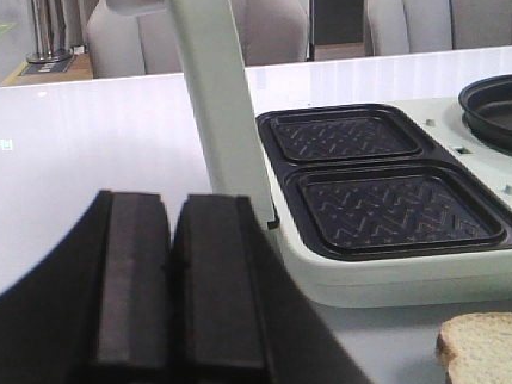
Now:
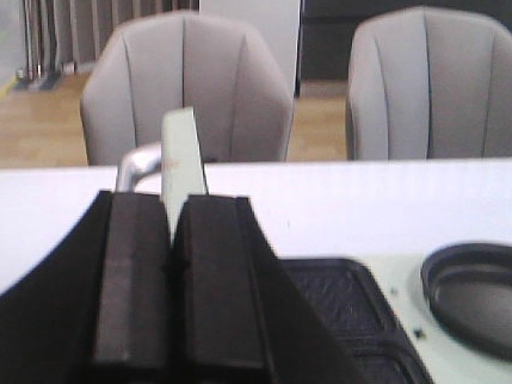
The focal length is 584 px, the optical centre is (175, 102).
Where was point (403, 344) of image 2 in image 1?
[445, 159]
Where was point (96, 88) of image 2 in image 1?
[101, 21]
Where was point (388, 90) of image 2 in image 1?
[407, 4]
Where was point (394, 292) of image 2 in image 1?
[430, 123]
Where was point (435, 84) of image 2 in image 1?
out of view
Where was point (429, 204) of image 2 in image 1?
[460, 79]
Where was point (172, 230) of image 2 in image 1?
on the gripper
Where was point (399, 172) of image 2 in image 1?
[425, 58]
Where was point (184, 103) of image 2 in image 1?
hidden
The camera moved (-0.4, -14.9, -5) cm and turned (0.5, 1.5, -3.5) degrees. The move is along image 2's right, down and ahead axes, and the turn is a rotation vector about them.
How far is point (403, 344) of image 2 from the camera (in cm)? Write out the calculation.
Same point in image 1: (445, 159)
Lens distortion: small
Without the rotation = (445, 159) rotated by (-0.5, -1.5, 3.5) degrees = (423, 179)
Disparity in y = 179 - 344 = -165 px
Pixels from centre = 179 - 102 = 77 px
Depth = (focal length * move down - pixels from centre * move ahead) / disparity = (584 * (-14.9) - 77 * (-5)) / (-165) = (-8701.6 - (-385)) / (-165) = -8316.6 / (-165) = 50.4 cm
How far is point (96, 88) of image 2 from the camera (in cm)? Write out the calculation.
Same point in image 1: (101, 21)
Lens distortion: small
Without the rotation = (101, 21) rotated by (-0.5, -1.5, 3.5) degrees = (90, 21)
Disparity in y = 21 - 88 = -67 px
Pixels from centre = 21 - 102 = -81 px
Depth = (focal length * move down - pixels from centre * move ahead) / disparity = (584 * (-14.9) - (-81) * (-5)) / (-67) = (-8701.6 - 405) / (-67) = -9106.6 / (-67) = 135.9 cm
